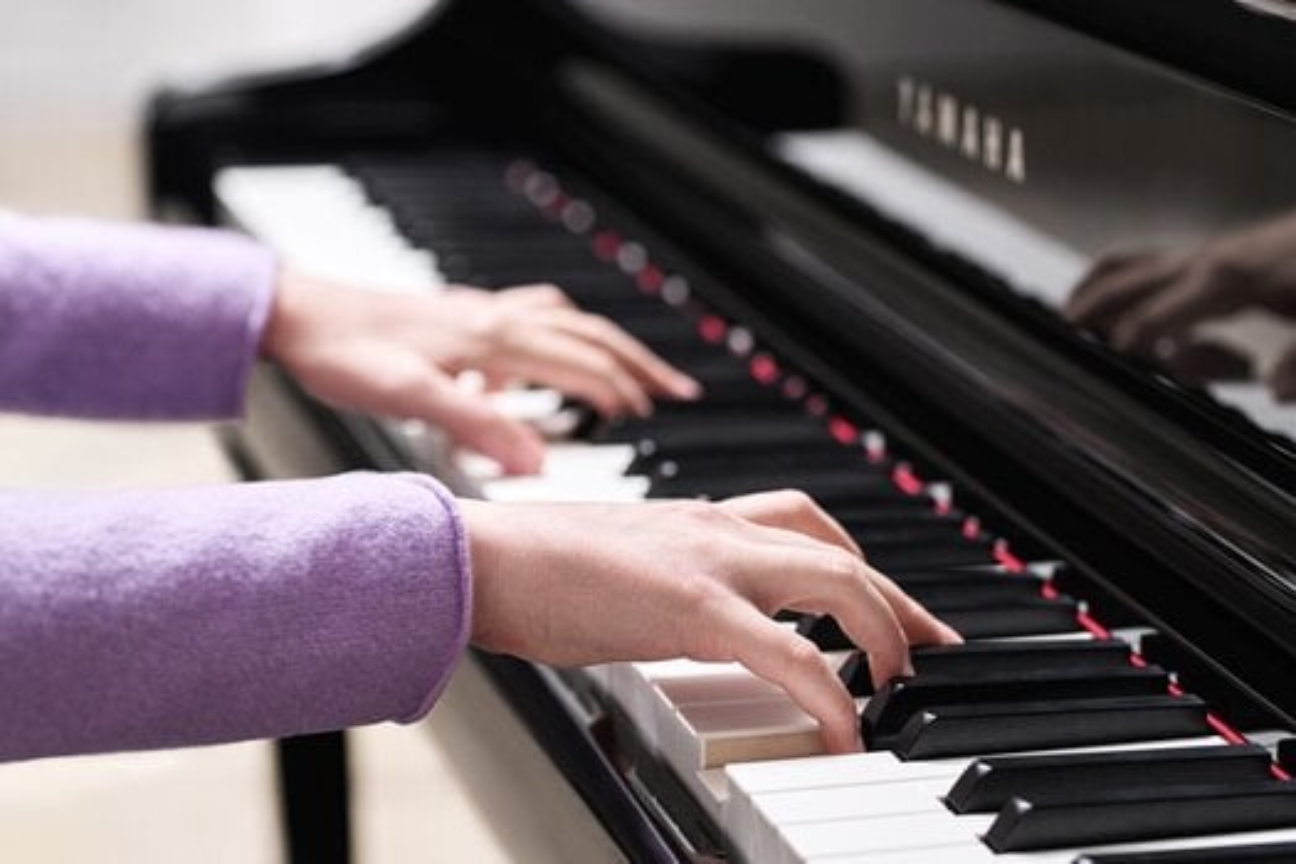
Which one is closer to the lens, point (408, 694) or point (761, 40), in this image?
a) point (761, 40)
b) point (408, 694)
b
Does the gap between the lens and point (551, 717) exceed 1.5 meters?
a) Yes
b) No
b
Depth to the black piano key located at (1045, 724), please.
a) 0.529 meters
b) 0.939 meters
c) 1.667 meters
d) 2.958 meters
b
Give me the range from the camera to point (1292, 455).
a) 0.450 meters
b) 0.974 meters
b
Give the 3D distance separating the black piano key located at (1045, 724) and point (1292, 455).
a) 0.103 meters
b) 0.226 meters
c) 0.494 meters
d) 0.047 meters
a
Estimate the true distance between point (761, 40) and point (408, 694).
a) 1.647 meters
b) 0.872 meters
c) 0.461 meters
c
